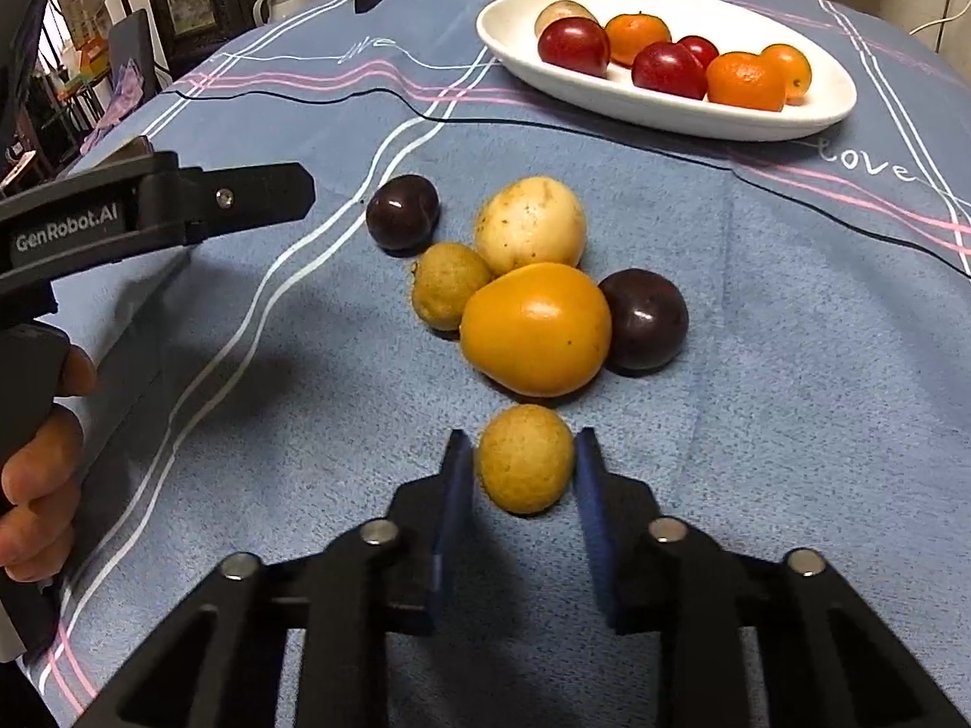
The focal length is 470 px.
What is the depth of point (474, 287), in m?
0.140
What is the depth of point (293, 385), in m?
0.142
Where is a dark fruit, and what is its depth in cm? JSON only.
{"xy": [648, 308], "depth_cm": 13.0}
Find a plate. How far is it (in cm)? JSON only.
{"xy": [505, 21], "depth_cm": 27.8}
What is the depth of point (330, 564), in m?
0.065
